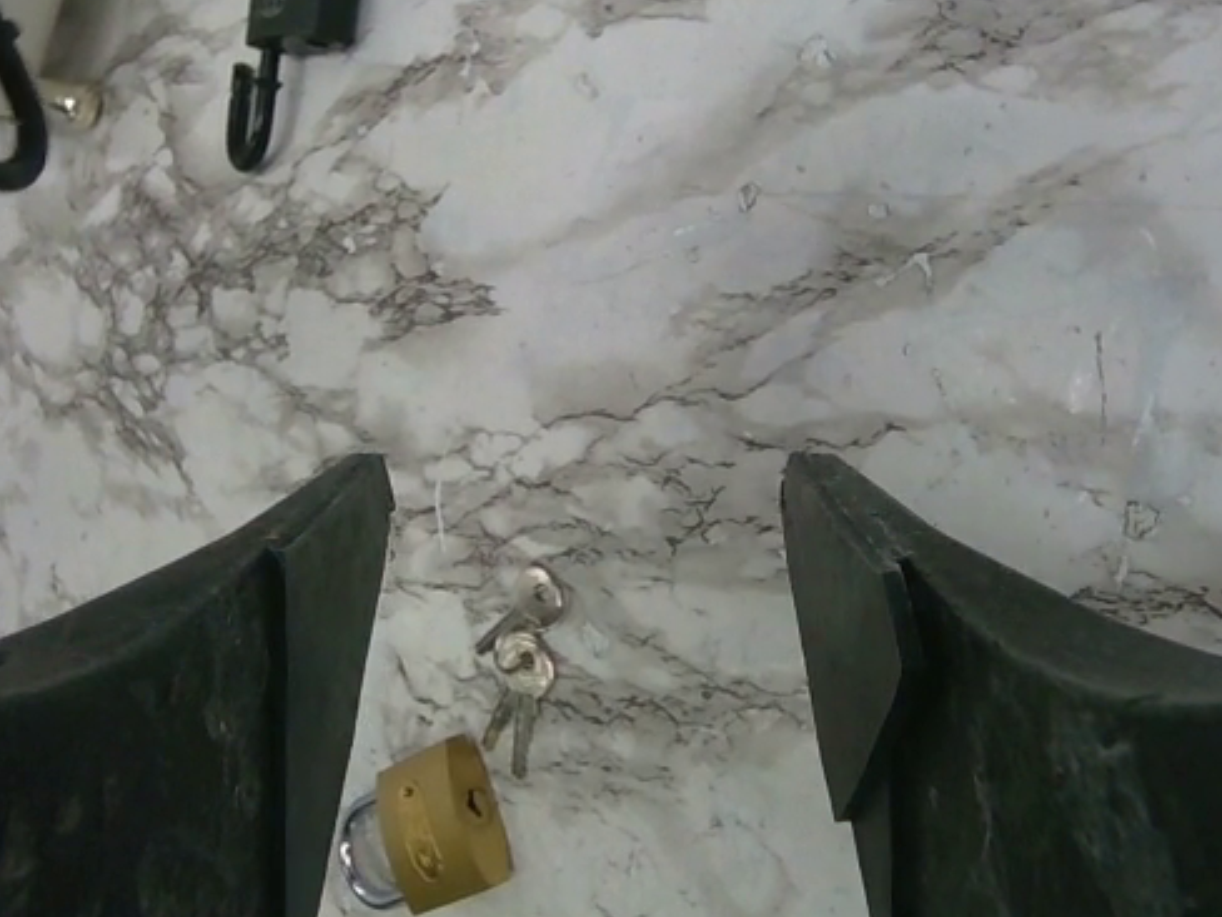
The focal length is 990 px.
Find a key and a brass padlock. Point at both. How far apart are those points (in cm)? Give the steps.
Key: at (539, 595), depth ≈ 32.3 cm
Brass padlock: at (439, 820), depth ≈ 31.7 cm
Difference in the image plane ≈ 7.8 cm
Depth difference = 32.3 - 31.7 = 0.6 cm
Distance = √(difference in the image plane² + depth difference²) = √(7.8² + 0.6²) = 7.8 cm
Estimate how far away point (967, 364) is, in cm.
25.2
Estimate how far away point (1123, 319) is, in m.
0.231
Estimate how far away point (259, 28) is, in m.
0.416
